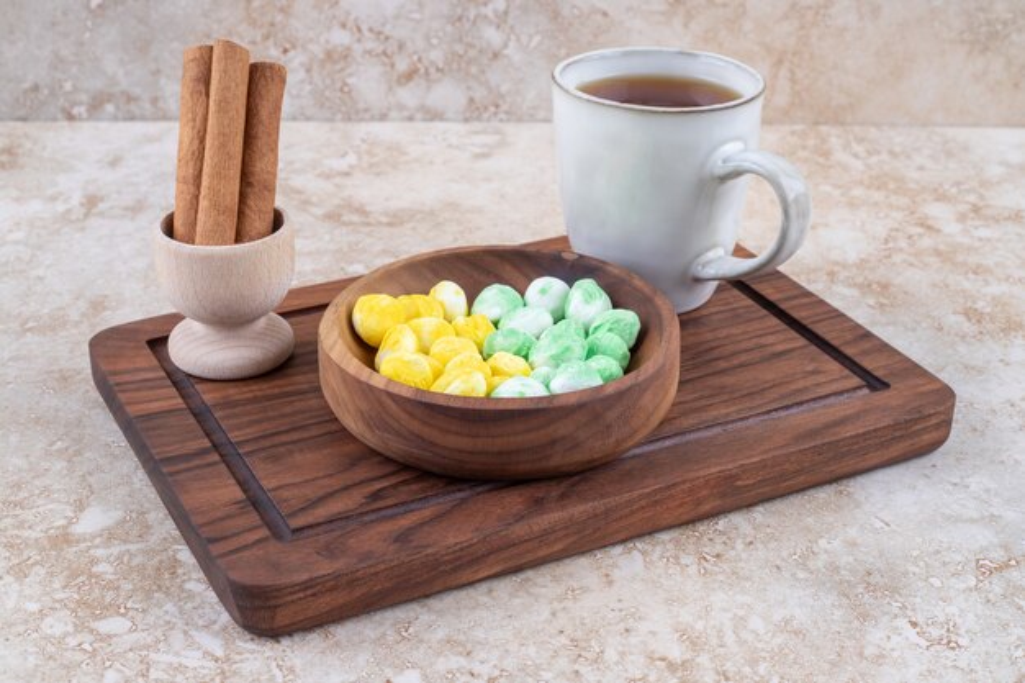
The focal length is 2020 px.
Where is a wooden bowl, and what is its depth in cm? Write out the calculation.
Pixel: (501, 418)
Endpoints: (321, 379), (678, 375)
Size in the image = sqrt((678 - 321)**2 + (379 - 375)**2) = 357 px
Actual size ~ 13.7 cm
Distance = focal length * actual size / size in the image = 2020 * 13.7 / 357 = 77.5 cm
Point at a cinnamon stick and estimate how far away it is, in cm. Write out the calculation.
Pixel: (223, 144)
Endpoints: (215, 243), (231, 43)
Size in the image = sqrt((231 - 215)**2 + (243 - 43)**2) = 201 px
Actual size ~ 8.1 cm
Distance = focal length * actual size / size in the image = 2020 * 8.1 / 201 = 81.4 cm
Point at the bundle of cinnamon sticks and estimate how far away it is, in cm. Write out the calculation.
Pixel: (226, 146)
Endpoints: (221, 244), (233, 43)
Size in the image = sqrt((233 - 221)**2 + (244 - 43)**2) = 201 px
Actual size ~ 8.3 cm
Distance = focal length * actual size / size in the image = 2020 * 8.3 / 201 = 83.4 cm
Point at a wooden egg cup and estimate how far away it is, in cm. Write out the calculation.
Pixel: (228, 302)
Endpoints: (223, 246), (234, 379)
Size in the image = sqrt((234 - 223)**2 + (379 - 246)**2) = 133 px
Actual size ~ 5.5 cm
Distance = focal length * actual size / size in the image = 2020 * 5.5 / 133 = 83.5 cm
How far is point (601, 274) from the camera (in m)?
0.871
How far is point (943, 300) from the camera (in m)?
1.011
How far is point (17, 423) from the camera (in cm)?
86.1
